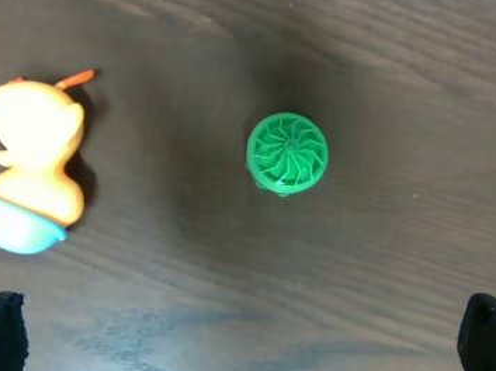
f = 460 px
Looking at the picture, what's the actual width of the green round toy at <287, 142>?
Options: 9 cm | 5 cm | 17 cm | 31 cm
5 cm
